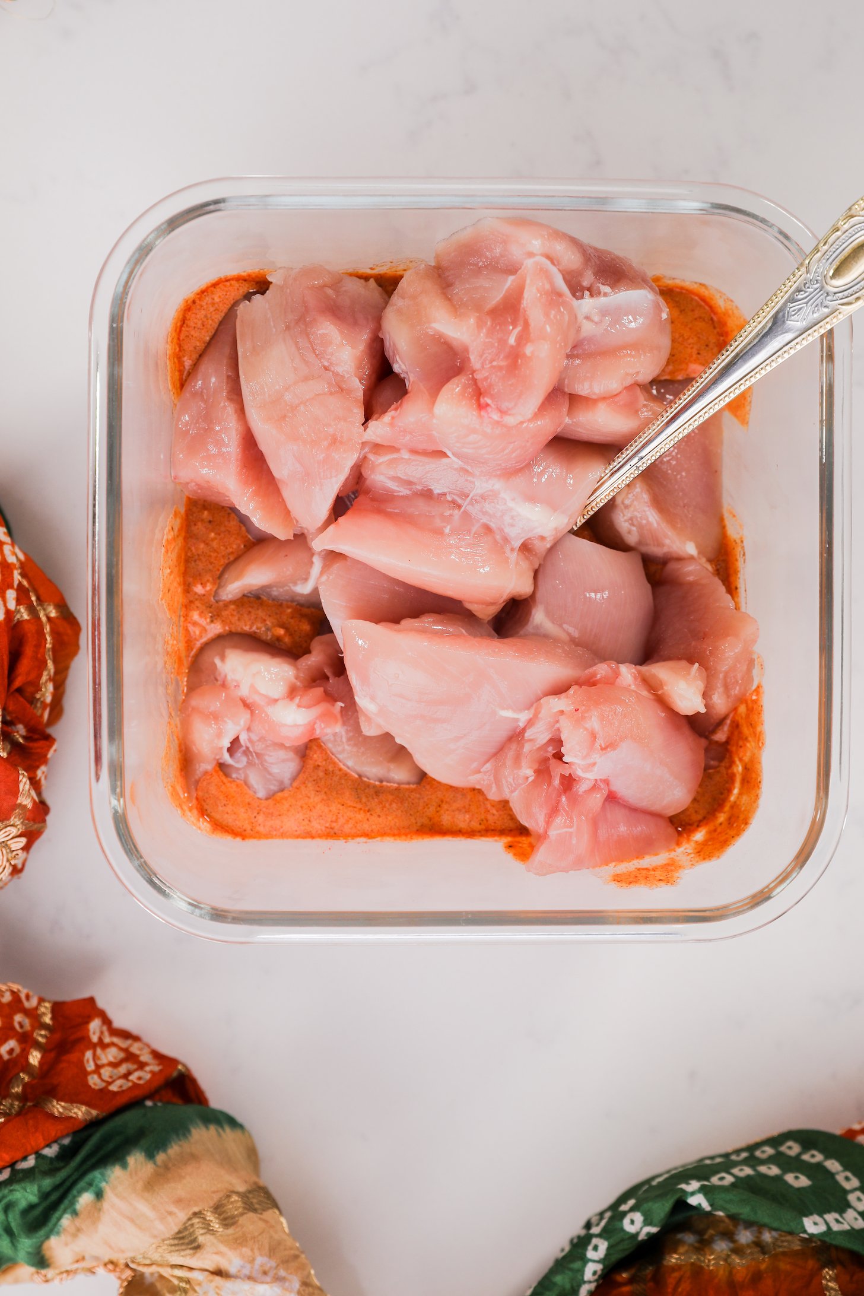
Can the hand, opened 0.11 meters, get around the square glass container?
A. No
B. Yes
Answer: A
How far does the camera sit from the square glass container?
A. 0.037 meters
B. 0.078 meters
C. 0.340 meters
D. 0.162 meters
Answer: C
